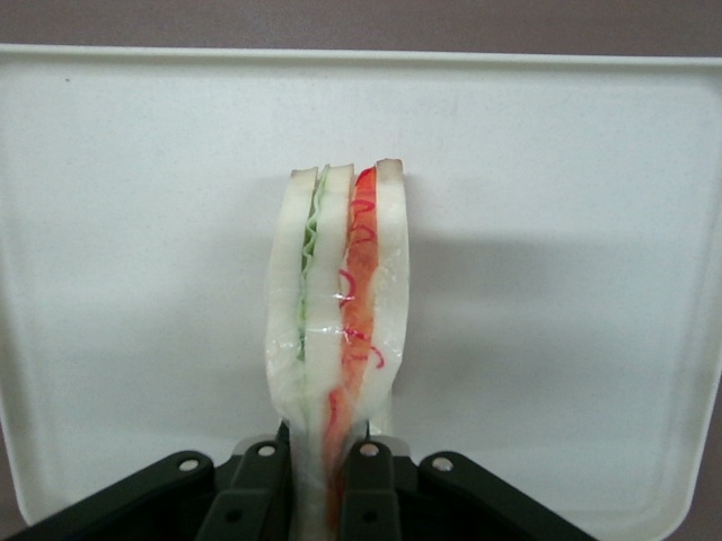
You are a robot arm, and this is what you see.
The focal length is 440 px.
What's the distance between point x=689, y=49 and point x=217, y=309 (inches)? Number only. 10.2
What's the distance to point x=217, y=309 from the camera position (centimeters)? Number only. 22.8
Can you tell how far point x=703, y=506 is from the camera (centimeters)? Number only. 26.2
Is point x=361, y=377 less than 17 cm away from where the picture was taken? Yes.
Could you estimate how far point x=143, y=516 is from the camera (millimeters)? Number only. 94
